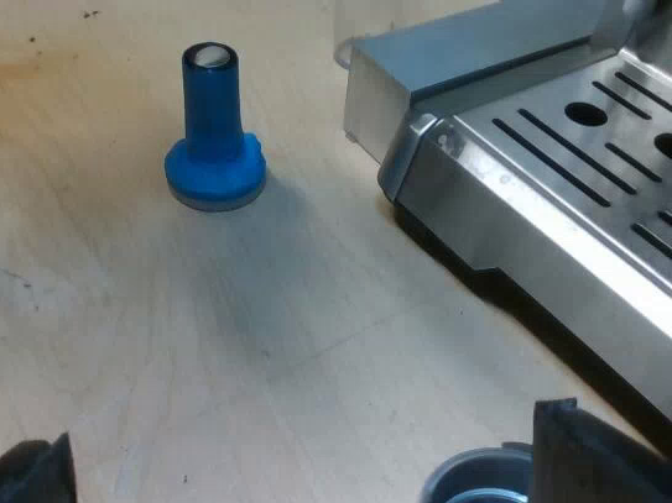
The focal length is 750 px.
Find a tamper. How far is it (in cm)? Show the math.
Pixel: (213, 124)
Edge pixels: (185, 52), (226, 209)
Size in pixels = sqrt((226 - 185)^2 + (209 - 52)^2) = 162 px
Real size ≈ 7.5 cm
Depth = focal length * real size / size in pixels = 750 * 7.5 / 162 = 34.7 cm
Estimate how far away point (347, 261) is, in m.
0.35
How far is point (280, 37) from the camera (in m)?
0.49
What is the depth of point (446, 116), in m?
0.34
